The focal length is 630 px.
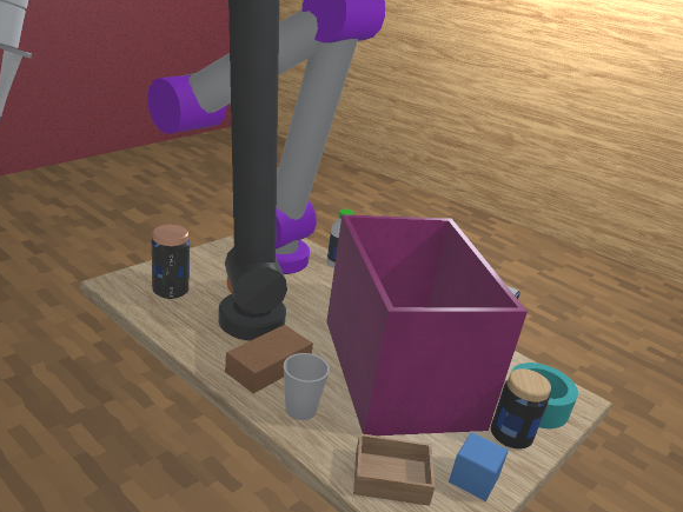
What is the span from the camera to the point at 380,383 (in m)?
0.877

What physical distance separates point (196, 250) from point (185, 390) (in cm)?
95.9

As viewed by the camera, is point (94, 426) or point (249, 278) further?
point (94, 426)

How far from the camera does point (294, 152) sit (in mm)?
1195

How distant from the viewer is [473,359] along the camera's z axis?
891 millimetres

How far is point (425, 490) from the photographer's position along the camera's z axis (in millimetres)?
810

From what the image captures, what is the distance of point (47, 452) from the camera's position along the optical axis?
183.8 cm

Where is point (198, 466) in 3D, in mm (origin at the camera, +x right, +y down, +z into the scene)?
(-429, 633, 1867)

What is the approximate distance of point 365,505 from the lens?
80.9 cm

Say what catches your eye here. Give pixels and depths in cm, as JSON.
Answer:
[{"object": "cube", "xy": [478, 466], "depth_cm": 82.6}, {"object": "tray", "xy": [395, 466], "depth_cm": 87.2}, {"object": "jar", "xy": [521, 409], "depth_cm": 90.1}]

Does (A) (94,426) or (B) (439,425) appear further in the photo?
(A) (94,426)

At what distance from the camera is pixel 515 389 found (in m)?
0.902

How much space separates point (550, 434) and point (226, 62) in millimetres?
816

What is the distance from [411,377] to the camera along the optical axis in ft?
2.899

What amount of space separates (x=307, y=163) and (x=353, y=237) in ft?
0.859

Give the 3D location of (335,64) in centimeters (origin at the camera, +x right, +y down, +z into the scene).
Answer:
(-1.1, -32.8, 109.5)

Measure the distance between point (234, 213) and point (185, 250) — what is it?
0.570 ft

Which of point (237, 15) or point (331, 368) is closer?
point (237, 15)
